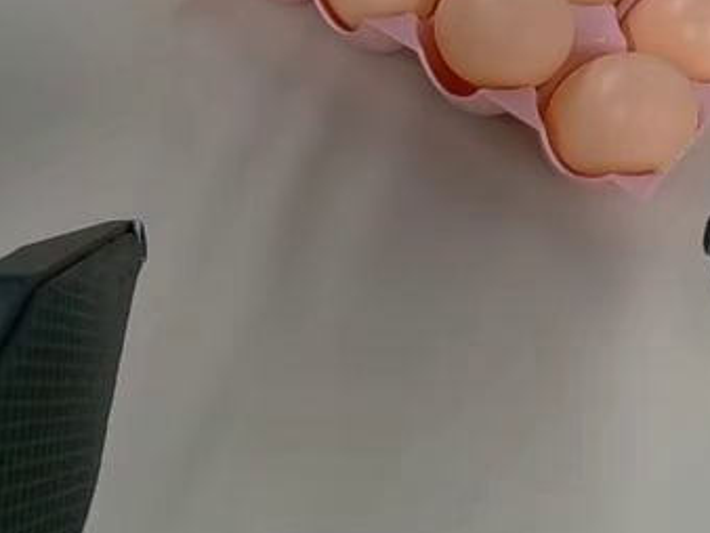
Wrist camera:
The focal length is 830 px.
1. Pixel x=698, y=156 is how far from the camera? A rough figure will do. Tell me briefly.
About 26 centimetres from the camera.
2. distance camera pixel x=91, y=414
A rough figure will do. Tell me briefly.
The camera is 9 centimetres from pixel x=91, y=414.
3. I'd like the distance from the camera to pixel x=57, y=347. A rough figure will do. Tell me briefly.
8 centimetres or so.
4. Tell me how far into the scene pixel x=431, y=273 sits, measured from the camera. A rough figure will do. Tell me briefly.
Pixel x=431, y=273 sits about 24 centimetres away.
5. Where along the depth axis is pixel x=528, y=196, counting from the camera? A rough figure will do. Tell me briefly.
It's about 25 centimetres away.
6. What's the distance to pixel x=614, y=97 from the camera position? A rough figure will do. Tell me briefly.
Approximately 22 centimetres.
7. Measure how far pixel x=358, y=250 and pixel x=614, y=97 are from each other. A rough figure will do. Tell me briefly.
Estimated: 8 centimetres.
